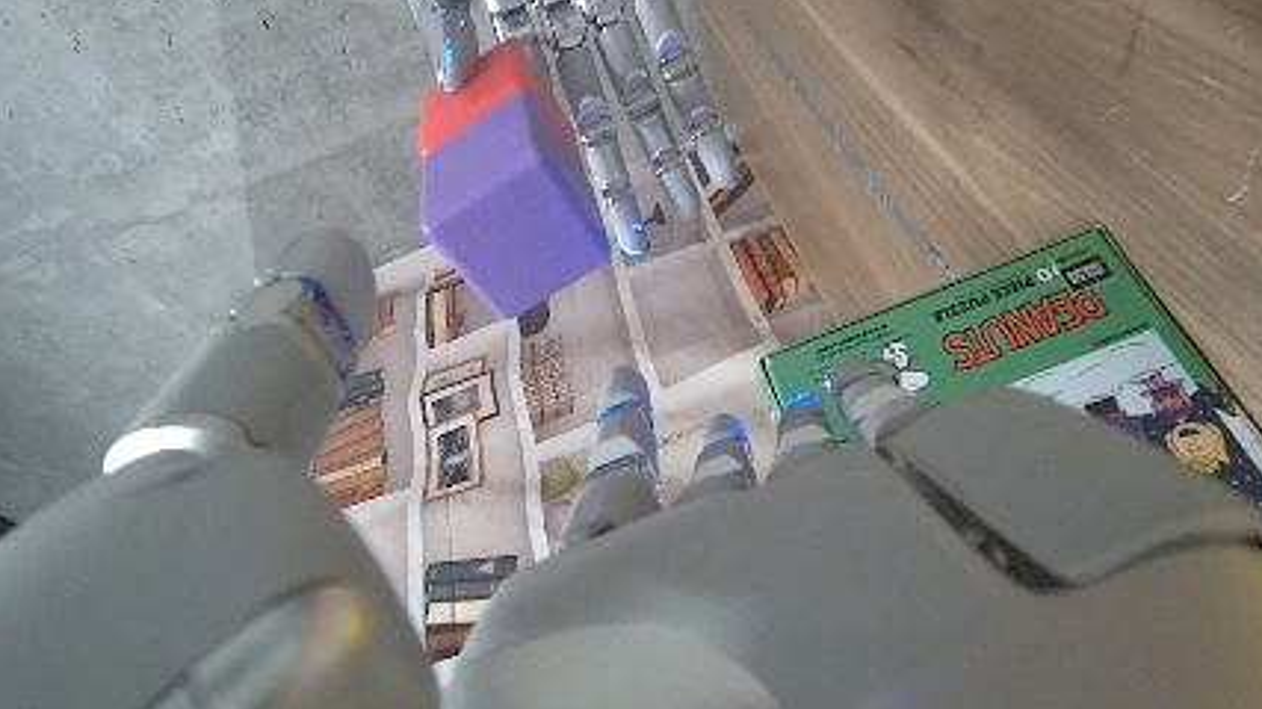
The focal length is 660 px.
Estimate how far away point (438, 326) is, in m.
0.96
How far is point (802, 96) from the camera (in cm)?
62.1
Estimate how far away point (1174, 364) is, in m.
0.24
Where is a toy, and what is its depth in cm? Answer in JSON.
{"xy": [509, 190], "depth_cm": 18.6}
